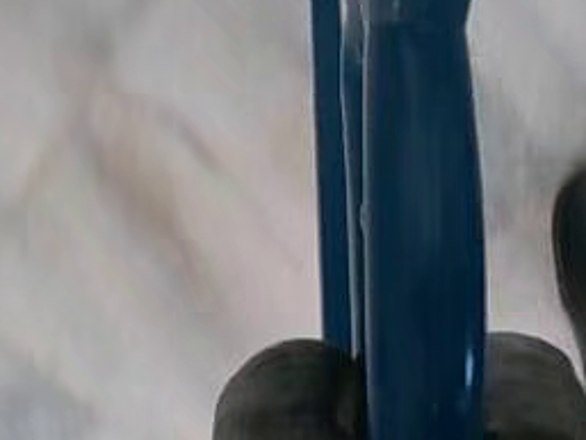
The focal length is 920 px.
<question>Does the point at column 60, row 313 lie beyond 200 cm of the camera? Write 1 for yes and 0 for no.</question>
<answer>0</answer>
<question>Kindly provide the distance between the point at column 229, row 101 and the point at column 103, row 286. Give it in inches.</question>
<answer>6.2 in</answer>
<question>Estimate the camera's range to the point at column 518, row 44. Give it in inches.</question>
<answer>23.2 in</answer>
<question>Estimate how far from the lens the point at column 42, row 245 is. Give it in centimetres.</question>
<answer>65.6 cm</answer>
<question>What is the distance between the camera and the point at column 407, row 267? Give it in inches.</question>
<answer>2.7 in</answer>
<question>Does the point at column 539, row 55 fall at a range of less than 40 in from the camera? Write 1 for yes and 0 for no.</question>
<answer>1</answer>
